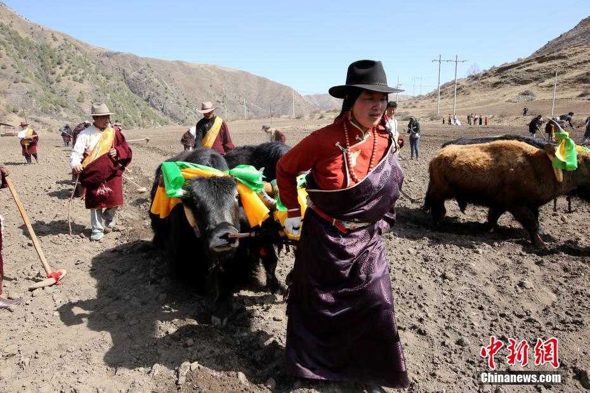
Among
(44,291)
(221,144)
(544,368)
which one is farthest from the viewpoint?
(221,144)

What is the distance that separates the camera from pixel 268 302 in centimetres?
413

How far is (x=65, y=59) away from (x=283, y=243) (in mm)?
74493

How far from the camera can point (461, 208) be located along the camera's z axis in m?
7.42

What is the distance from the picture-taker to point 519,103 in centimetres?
4031

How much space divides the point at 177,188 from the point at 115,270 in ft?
7.10

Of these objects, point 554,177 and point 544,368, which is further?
point 554,177

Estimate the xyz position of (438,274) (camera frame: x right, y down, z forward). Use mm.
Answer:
(1823, 990, 4812)

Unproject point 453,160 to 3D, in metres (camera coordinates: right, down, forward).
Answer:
(2.84, -0.66, 6.79)

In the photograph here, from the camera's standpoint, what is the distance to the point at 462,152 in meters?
6.81

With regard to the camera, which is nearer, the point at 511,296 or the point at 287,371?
the point at 287,371

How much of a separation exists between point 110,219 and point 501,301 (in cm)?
578

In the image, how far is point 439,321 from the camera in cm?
379

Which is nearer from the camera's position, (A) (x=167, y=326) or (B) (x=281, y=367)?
(B) (x=281, y=367)

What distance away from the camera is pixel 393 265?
16.7 feet

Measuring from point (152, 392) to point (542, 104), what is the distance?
42.8 m

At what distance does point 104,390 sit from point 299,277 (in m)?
1.65

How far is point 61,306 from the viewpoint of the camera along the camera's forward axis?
12.9ft

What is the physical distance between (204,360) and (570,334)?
11.0ft

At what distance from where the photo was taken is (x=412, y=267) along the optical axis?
197 inches

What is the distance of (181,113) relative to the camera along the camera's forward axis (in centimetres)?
7912

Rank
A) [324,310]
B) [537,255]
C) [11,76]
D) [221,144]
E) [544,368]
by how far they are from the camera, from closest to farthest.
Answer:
[324,310]
[544,368]
[537,255]
[221,144]
[11,76]

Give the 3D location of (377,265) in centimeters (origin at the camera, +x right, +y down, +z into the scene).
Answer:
(58, 48, 266)
